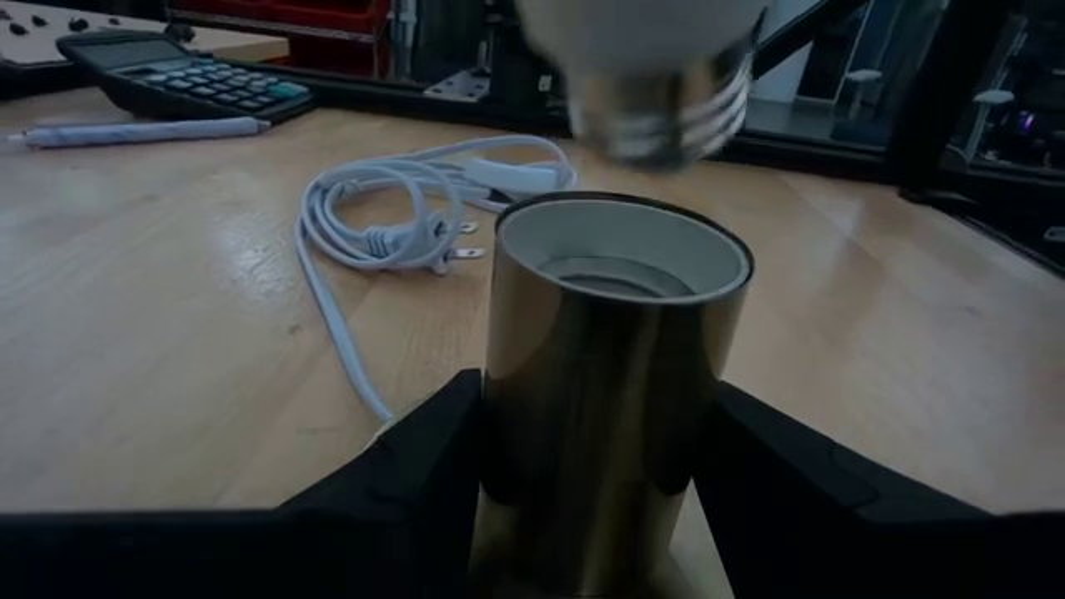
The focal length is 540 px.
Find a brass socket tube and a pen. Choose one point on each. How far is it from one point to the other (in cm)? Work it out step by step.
Brass socket tube: pixel (611, 366), depth: about 7.5 cm
Pen: pixel (142, 130), depth: about 34.0 cm
Difference in the image plane: about 28.8 cm
Depth difference = 34.0 - 7.5 = 26.5 cm
Distance = sqrt(difference in the image plane^2 + depth difference^2) = sqrt(28.8^2 + 26.5^2) = 39.1 cm
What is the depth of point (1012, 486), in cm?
16.0
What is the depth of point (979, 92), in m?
0.44
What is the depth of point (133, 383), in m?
0.15
